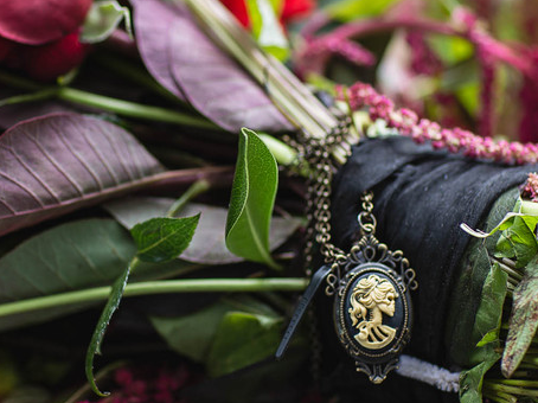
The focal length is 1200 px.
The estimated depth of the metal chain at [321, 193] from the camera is 316 mm.
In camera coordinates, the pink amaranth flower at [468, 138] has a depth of 316 mm.
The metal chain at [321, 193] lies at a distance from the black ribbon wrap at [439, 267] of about 40 mm.
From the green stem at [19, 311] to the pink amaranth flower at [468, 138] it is 127 mm.
